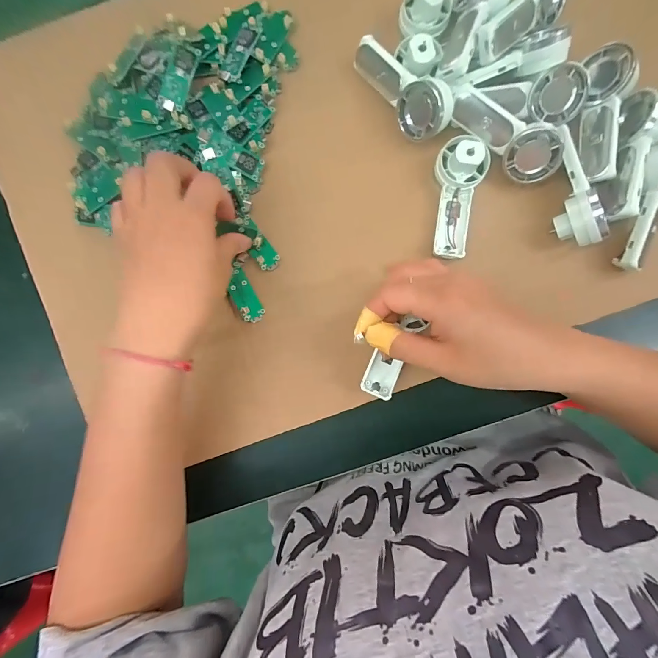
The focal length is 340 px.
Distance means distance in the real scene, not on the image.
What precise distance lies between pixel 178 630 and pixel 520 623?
197 mm

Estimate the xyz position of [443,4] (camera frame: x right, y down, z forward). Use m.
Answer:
(0.091, -0.257, 0.265)

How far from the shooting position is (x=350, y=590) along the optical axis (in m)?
0.18

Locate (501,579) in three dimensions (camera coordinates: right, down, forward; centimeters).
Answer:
(8.2, 11.8, 15.8)

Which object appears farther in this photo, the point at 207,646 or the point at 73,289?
the point at 73,289

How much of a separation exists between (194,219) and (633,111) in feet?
1.10

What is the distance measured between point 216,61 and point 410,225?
0.21 metres

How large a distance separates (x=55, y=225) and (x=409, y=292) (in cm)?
31.7

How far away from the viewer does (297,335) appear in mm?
294

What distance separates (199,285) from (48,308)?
17.7 cm

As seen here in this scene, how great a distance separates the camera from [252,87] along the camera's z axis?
27.7 centimetres

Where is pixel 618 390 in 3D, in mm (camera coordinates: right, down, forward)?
(185, 39, 214)

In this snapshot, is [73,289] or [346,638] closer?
[346,638]

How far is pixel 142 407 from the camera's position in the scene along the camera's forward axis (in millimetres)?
196

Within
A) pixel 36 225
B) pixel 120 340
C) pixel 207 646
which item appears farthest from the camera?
pixel 36 225

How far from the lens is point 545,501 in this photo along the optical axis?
0.611 ft

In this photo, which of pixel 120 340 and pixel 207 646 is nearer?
pixel 120 340

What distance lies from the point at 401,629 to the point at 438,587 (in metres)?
0.03

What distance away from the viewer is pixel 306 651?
15.8 cm

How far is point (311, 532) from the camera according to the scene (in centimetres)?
23.5

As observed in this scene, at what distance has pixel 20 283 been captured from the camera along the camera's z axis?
290mm

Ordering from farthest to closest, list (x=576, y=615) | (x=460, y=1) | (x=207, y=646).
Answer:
(x=460, y=1), (x=207, y=646), (x=576, y=615)

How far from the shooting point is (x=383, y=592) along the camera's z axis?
171 millimetres
